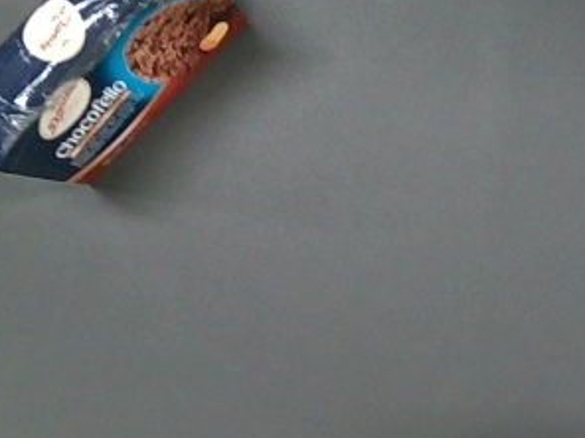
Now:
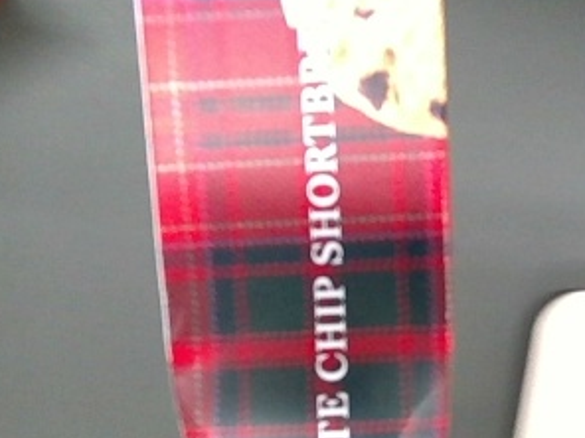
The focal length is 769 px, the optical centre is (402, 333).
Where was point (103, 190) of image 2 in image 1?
[329, 199]
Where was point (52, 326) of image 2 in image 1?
[277, 339]
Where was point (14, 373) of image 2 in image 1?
[241, 390]
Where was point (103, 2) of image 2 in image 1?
[331, 21]
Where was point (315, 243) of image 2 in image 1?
out of view
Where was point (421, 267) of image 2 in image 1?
moved
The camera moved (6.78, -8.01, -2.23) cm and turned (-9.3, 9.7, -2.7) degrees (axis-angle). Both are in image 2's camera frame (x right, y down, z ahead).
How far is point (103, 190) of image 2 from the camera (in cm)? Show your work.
Match in image 1: (329, 199)
Lens distortion: small
With the camera's turn undone = (329, 199) rotated by (9.3, -9.7, 2.7) degrees = (198, 52)
Shift in y = 52 - 190 = -138 px
Pixels from centre = 52 - 333 = -281 px
Depth = (focal length * move down - pixels from centre * move ahead) / shift = (769 * (-8.01) - (-281) * (-2.23)) / (-138) = (-6159.69 - 626.63) / (-138) = -6786.32 / (-138) = 49.2 cm
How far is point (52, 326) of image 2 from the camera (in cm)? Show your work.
Match in image 1: (277, 339)
Lens distortion: small
With the camera's turn undone = (277, 339) rotated by (9.3, -9.7, 2.7) degrees = (138, 201)
Shift in y = 201 - 326 = -125 px
Pixels from centre = 201 - 333 = -132 px
Depth = (focal length * move down - pixels from centre * move ahead) / shift = (769 * (-8.01) - (-132) * (-2.23)) / (-125) = (-6159.69 - 294.36) / (-125) = -6454.05 / (-125) = 51.6 cm
